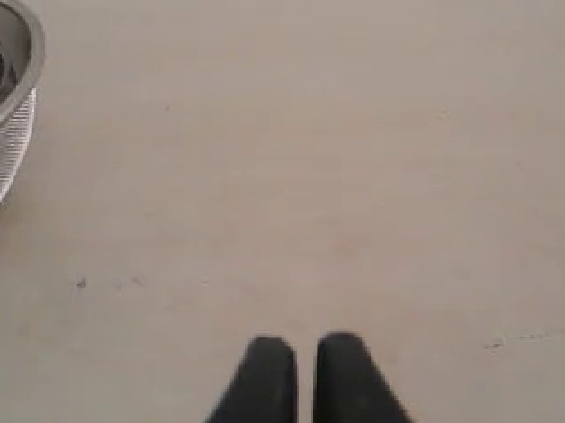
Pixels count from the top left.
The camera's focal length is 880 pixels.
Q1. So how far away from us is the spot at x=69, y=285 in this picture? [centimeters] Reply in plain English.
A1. The z-distance from the camera to the spot at x=69, y=285 is 40 centimeters.

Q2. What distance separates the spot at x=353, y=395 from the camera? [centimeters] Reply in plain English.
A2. From the lens, the spot at x=353, y=395 is about 10 centimeters away.

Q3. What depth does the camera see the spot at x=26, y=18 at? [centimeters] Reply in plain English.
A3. Looking through the camera, the spot at x=26, y=18 is about 42 centimeters away.

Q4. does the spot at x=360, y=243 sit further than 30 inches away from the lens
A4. no

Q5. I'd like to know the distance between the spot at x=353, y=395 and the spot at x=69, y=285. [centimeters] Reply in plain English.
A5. Going straight from the spot at x=353, y=395 to the spot at x=69, y=285 covers 32 centimeters.

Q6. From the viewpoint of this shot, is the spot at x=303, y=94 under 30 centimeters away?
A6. no

